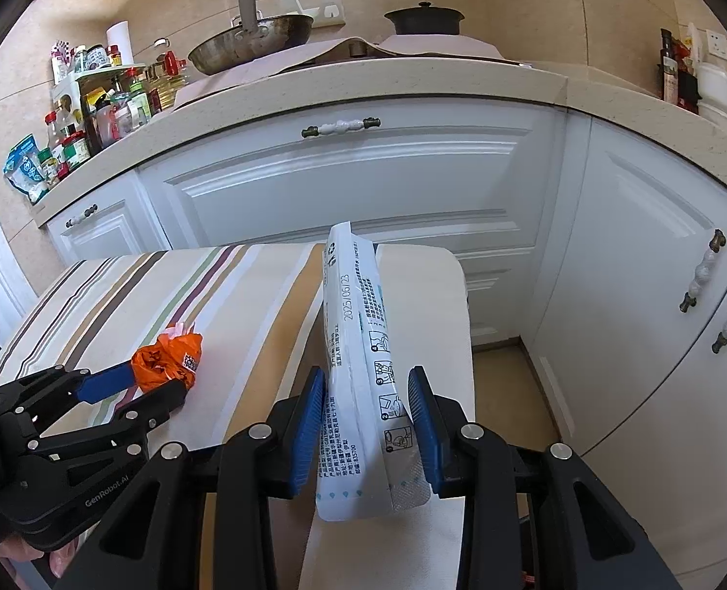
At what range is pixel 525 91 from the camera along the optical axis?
1.149ft

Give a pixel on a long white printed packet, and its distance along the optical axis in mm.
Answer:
[358, 338], 113 mm

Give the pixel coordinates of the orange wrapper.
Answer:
(168, 356)

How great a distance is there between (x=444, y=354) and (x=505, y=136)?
0.442m

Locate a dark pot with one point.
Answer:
(423, 19)

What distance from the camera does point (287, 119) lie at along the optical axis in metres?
0.394

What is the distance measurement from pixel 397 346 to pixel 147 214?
0.557 metres

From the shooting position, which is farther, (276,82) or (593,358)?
(593,358)

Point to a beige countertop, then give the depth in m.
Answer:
[416, 85], 0.357 m

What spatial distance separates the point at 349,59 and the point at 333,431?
518 mm

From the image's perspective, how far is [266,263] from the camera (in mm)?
272

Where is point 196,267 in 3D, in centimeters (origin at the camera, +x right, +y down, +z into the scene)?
(-18.1, -3.1, 29.0)

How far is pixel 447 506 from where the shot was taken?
106 mm

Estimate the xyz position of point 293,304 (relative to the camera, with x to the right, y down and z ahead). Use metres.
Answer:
(-0.053, 0.007, 0.222)

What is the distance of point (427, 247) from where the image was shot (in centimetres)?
26.3

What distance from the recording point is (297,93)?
1.174ft

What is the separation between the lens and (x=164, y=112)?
0.415m

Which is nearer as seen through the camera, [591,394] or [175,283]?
[175,283]

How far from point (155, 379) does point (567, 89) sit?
0.653 metres

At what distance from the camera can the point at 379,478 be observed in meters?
0.092

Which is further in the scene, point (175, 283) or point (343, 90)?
point (343, 90)
